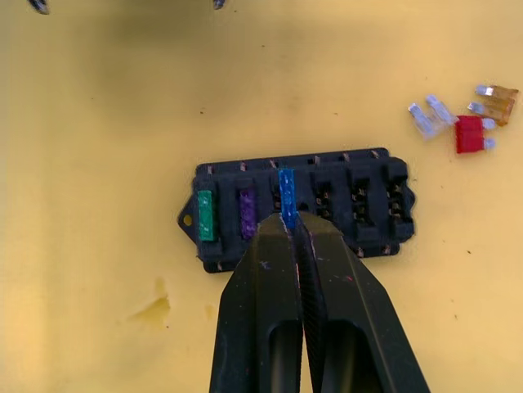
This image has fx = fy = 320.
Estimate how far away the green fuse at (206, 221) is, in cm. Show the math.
True size ≈ 2.3 cm
Edge pixels: (203, 190), (208, 241)
Apparent size = √((208 - 203)² + (241 - 190)²) = 51 px
Depth = focal length × true size / apparent size = 320 × 2.3 / 51 = 14.4 cm
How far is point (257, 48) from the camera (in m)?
0.172
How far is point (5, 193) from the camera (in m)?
0.165
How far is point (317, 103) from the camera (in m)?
0.172
